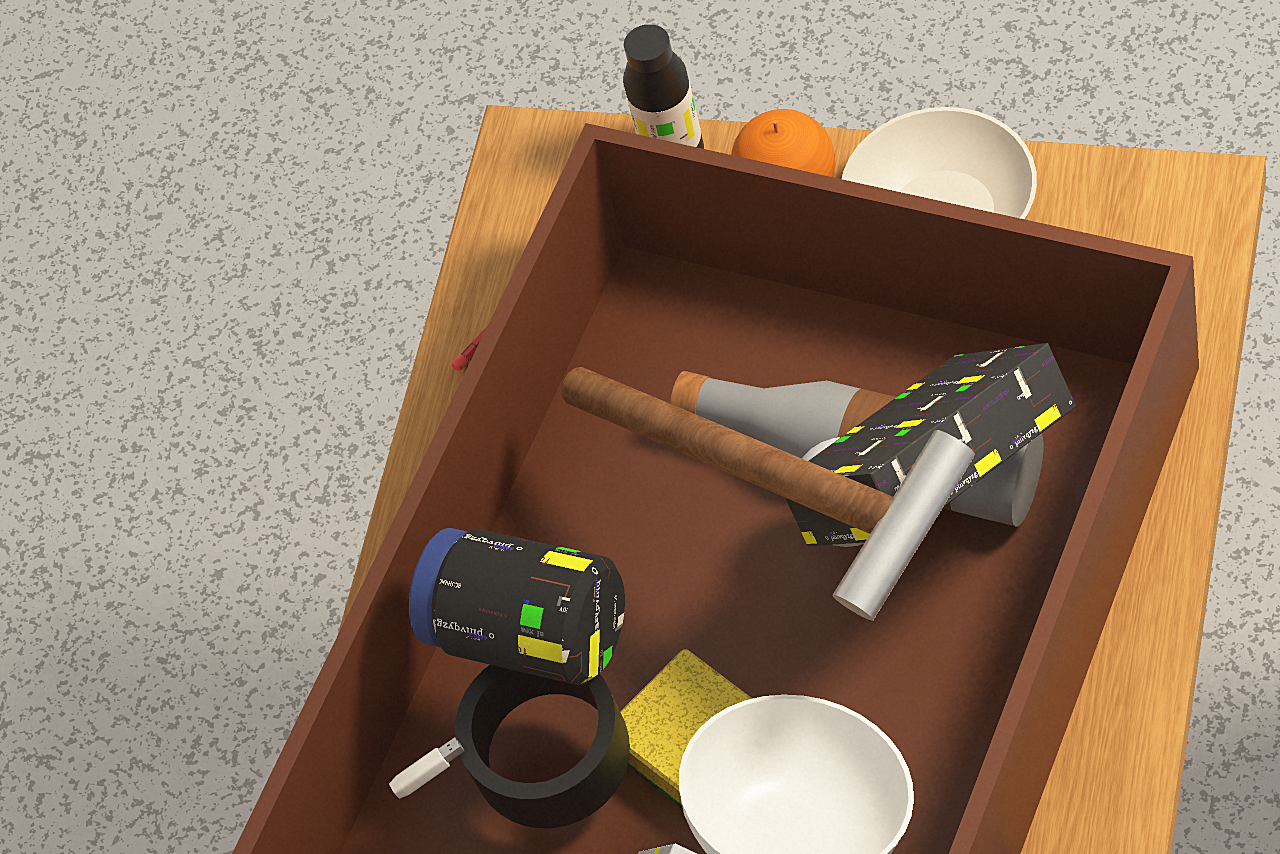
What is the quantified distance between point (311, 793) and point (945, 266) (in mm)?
519

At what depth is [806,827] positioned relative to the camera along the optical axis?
2.078m

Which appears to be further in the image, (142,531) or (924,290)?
(142,531)

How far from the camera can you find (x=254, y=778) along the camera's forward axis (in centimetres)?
303.7

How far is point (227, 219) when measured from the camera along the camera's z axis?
132.59 inches

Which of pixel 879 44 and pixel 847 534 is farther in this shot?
pixel 879 44

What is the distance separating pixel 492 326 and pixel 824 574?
0.255 m

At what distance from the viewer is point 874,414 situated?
2182 mm

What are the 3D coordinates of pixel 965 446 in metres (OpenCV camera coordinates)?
(0.182, 0.011, 2.044)

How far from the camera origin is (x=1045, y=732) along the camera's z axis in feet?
6.958

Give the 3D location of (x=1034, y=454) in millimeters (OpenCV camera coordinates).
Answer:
(241, 17, 2237)

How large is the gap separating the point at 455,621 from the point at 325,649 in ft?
3.266

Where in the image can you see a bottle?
(659, 88)

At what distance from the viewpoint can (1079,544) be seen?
210.3cm

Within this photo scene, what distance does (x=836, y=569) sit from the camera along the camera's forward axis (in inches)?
88.83

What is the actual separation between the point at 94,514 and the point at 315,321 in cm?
26.5

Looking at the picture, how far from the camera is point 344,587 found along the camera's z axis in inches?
123.08
